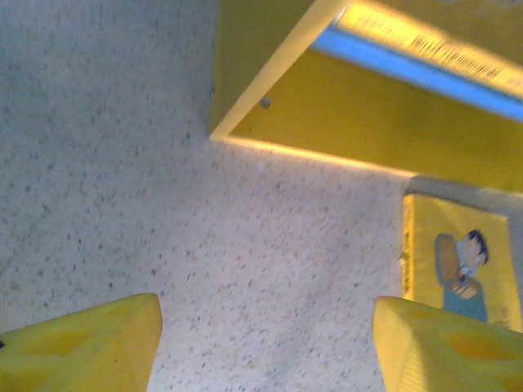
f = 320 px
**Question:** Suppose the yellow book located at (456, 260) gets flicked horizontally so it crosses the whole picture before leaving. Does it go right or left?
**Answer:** Left

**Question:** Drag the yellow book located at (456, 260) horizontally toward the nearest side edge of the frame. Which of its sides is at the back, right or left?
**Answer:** Left

